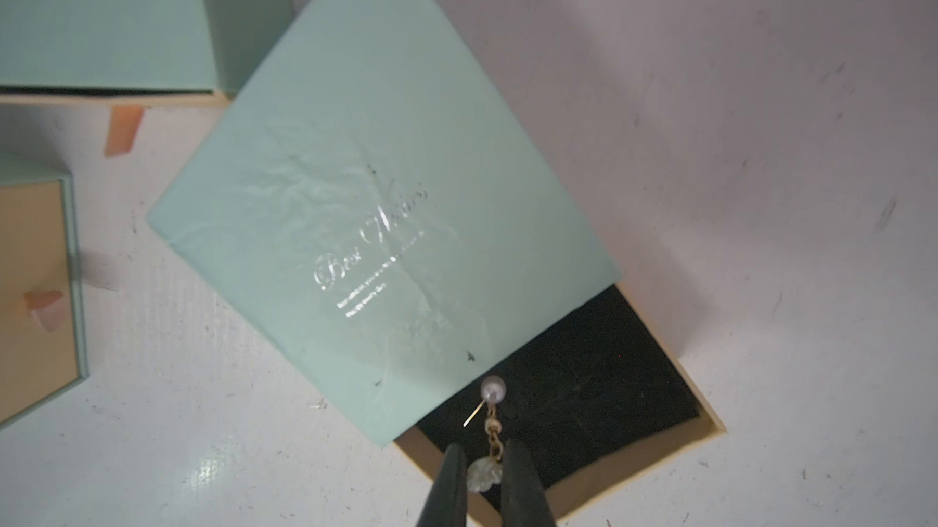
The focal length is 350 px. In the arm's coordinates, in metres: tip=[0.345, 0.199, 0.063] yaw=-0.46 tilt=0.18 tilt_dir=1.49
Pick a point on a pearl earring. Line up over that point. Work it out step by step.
Pearl earring: at (482, 473)
Where the gripper would land: (471, 351)
Gap right in the picture ≈ 0.005 m
Gap up in the picture ≈ -0.026 m
Picture right, in the arm's axes = (cos(yaw), sin(yaw)) = (cos(-0.46), sin(-0.46)) = (0.896, -0.444)
Picture up, in the arm's axes = (-sin(yaw), cos(yaw)) = (0.444, 0.896)
Move = gap right * picture right + gap up * picture up = 0.005 * (0.896, -0.444) + (-0.026) * (0.444, 0.896) = (-0.007, -0.026) m
New position = tip + move = (0.345, 0.199) + (-0.007, -0.026) = (0.338, 0.173) m
Distance to move = sqrt((-0.007)^2 + (-0.026)^2) = 0.027 m
Already lined up (within 0.02 m)? 0.027 >= 0.02, so no
